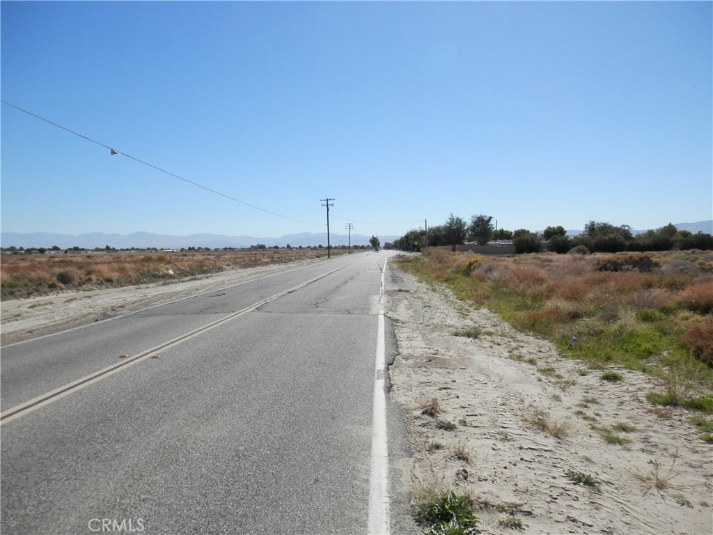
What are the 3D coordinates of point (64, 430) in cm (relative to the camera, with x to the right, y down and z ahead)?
(-325, 182, 448)

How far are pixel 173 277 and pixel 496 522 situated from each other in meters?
29.1

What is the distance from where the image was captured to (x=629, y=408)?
538 cm

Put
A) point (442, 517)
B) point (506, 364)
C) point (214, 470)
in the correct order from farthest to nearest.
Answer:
point (506, 364)
point (214, 470)
point (442, 517)

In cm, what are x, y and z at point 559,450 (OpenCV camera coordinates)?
(208, 188, 414)

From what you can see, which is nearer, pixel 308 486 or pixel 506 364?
pixel 308 486

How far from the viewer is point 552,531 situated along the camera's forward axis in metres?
2.94

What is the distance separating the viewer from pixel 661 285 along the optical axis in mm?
14461

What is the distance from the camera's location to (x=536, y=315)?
37.5 ft

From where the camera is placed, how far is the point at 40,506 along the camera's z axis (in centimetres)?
321

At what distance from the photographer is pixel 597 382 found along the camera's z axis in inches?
255

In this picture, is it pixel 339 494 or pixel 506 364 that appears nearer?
pixel 339 494

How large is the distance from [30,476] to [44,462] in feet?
0.72

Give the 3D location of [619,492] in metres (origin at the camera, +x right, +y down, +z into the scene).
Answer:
(2.24, 1.92, 3.44)

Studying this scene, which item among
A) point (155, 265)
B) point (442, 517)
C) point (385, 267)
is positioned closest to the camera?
point (442, 517)

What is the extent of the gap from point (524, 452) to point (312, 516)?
7.53 ft

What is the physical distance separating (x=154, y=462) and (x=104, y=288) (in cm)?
2154

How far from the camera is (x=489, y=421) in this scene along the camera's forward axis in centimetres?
484

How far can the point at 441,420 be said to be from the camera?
484 cm

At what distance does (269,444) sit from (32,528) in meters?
1.91

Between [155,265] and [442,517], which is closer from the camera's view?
[442,517]

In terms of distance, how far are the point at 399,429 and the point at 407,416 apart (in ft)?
1.27

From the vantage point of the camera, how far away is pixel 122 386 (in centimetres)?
587
